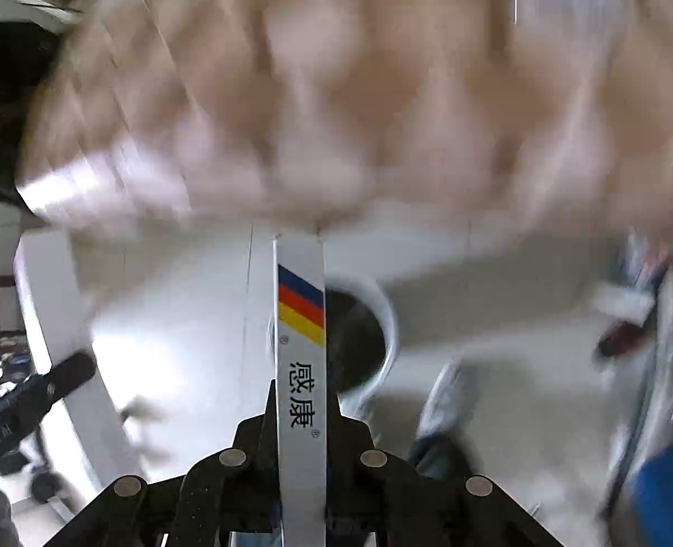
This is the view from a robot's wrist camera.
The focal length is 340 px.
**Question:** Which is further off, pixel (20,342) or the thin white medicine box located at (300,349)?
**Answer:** Ranking pixel (20,342) and the thin white medicine box located at (300,349) by depth, the farther comes out as pixel (20,342).

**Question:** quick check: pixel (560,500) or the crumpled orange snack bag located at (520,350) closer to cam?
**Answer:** I can't find the crumpled orange snack bag in this picture.

